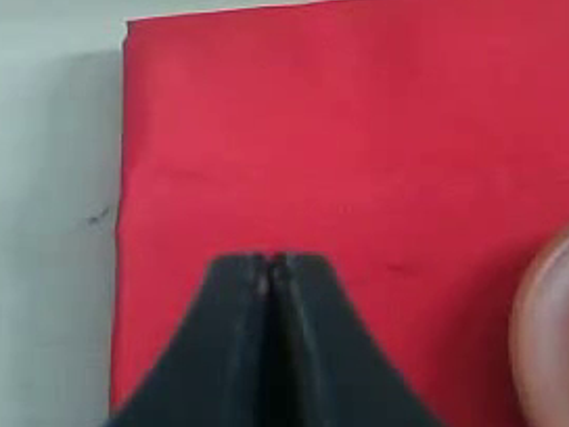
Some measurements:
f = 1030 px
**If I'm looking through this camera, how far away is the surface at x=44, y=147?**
0.393 metres

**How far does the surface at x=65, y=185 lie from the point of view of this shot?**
0.377 metres

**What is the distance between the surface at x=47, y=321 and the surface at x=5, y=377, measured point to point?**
0.022 metres

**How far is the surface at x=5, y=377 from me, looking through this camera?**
0.316 metres

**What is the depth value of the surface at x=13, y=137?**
0.399 metres

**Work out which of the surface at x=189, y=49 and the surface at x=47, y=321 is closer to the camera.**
The surface at x=47, y=321

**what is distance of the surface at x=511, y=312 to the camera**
0.320 metres

